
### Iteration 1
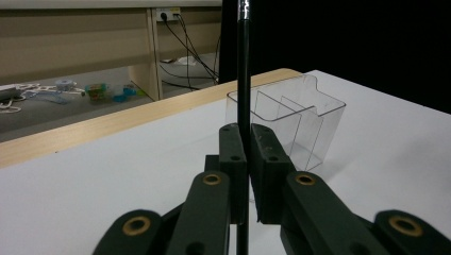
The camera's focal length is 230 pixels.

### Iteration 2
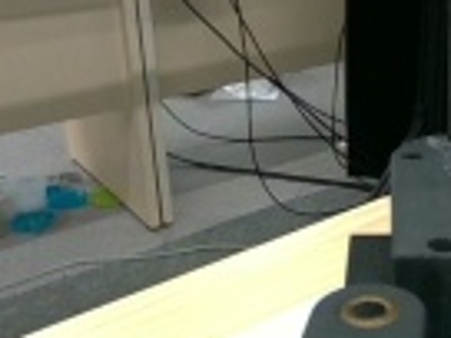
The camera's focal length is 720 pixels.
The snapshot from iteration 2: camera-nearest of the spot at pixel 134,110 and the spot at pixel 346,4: The spot at pixel 346,4
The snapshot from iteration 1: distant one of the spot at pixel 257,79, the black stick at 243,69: The spot at pixel 257,79
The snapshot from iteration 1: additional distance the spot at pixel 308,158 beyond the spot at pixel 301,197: 20.2 centimetres
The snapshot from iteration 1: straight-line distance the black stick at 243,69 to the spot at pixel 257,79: 50.4 centimetres
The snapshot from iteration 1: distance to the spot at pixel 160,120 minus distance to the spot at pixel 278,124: 17.2 centimetres
